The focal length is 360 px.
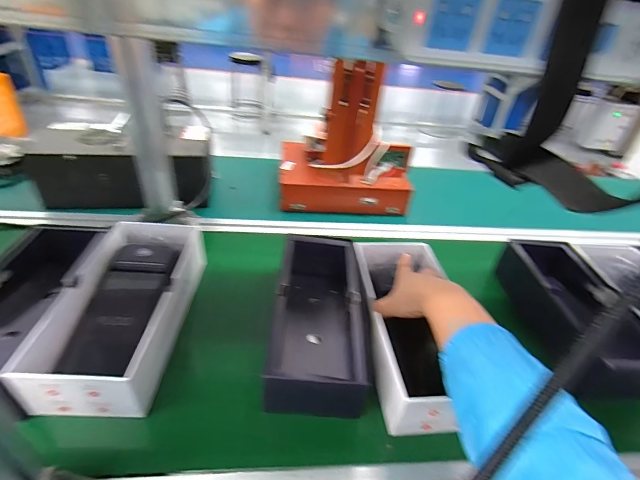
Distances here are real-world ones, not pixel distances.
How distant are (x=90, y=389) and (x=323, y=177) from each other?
51.9 centimetres

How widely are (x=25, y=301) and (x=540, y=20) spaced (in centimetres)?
64.5

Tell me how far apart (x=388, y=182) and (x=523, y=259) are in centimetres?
29.4

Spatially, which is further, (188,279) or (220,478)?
(188,279)

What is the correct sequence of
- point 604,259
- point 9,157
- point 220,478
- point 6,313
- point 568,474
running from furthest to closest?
1. point 9,157
2. point 604,259
3. point 6,313
4. point 220,478
5. point 568,474

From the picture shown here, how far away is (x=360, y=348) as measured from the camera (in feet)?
1.40

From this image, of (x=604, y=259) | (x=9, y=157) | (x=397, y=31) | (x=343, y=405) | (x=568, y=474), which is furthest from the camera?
(x=9, y=157)

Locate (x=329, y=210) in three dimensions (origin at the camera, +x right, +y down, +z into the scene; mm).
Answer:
(20, -63, 751)

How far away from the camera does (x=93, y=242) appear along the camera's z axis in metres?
0.50

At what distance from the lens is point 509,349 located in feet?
0.95

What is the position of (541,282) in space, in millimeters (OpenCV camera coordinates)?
(332, 63, 533)

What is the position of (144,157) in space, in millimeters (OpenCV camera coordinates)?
(-284, -133, 582)

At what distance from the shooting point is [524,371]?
0.27 m

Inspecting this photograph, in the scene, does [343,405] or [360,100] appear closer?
[343,405]

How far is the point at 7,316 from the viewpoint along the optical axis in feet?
1.51

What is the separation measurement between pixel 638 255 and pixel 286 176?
63.8 cm

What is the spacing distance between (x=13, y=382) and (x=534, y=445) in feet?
1.45

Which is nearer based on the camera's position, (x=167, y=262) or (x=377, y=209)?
(x=167, y=262)

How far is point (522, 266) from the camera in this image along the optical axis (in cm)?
57.0

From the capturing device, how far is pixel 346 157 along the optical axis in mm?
719

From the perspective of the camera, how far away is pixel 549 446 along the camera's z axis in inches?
8.75

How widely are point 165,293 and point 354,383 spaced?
24.8 centimetres

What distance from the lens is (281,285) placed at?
490 millimetres
